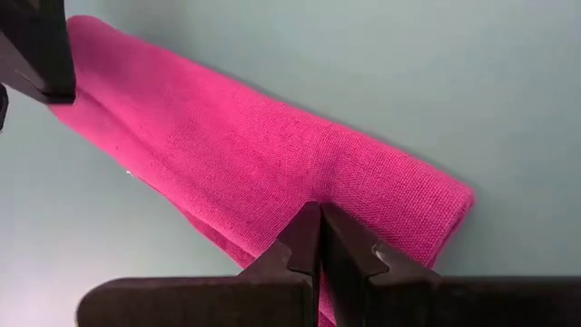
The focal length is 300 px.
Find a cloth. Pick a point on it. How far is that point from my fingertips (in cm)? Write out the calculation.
Where the fingertips would meet: pixel (320, 218), depth ≈ 11.0 cm
Cloth: pixel (239, 155), depth ≈ 12.9 cm
Forward = object depth - fingertip depth = 12.9 - 11.0 = 1.9 cm
Right of the fingertips ≈ -3.4 cm
Down from the fingertips ≈ -2.4 cm
Straight-line distance = sqrt(forward^2 + right^2 + down^2) = sqrt(1.9^2 + (-3.4)^2 + (-2.4)^2) = 4.6 cm
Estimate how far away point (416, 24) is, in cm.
9.6
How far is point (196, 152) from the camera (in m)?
0.137
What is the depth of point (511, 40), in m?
0.082
